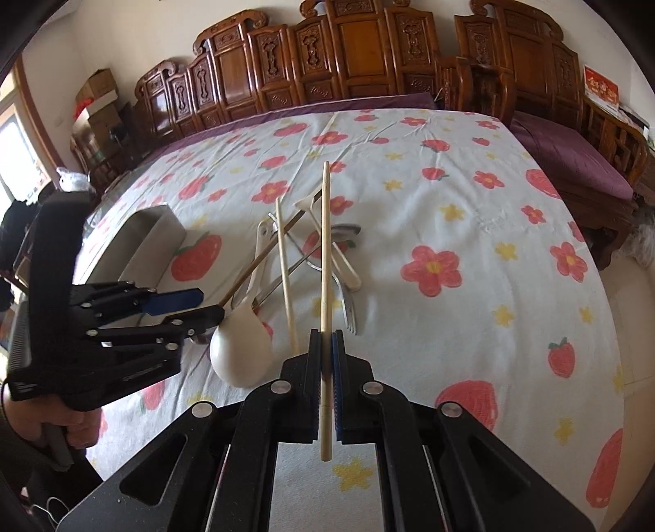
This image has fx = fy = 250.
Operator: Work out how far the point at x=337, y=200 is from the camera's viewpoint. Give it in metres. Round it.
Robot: About 0.30 m
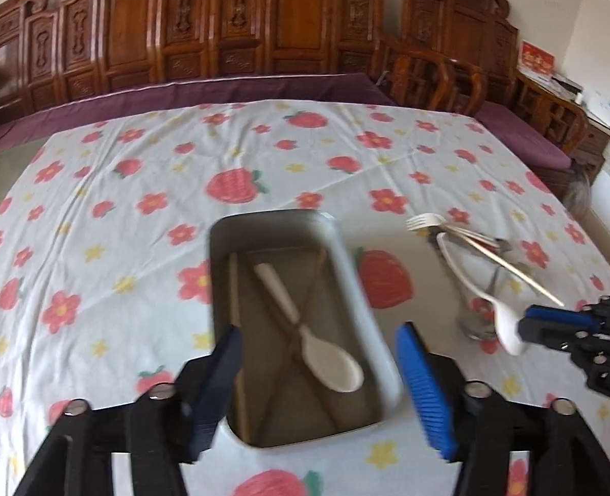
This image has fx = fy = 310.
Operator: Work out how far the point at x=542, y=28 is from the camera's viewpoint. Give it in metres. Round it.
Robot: About 1.08 m
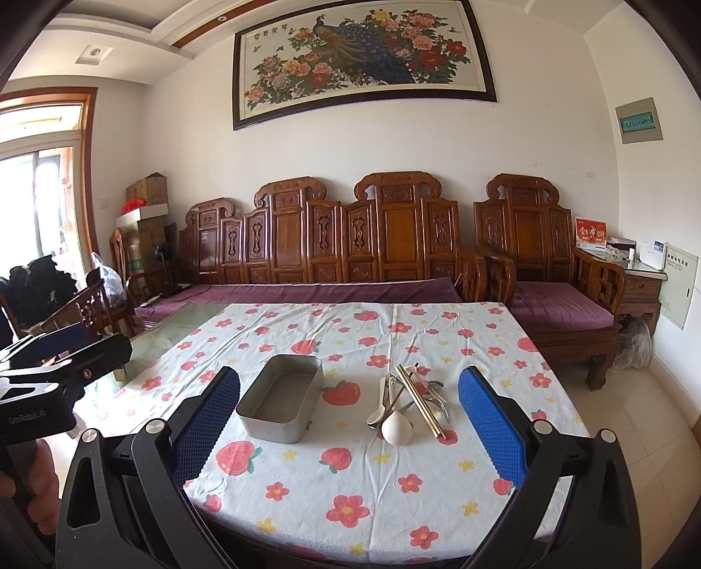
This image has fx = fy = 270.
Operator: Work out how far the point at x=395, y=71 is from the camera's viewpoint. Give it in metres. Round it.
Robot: About 1.24 m
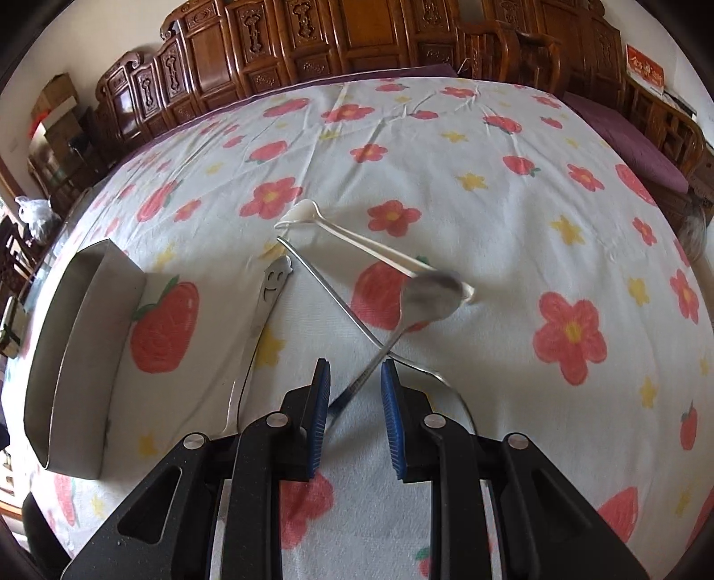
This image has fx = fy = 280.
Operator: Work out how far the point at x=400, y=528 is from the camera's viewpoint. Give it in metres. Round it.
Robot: About 0.09 m
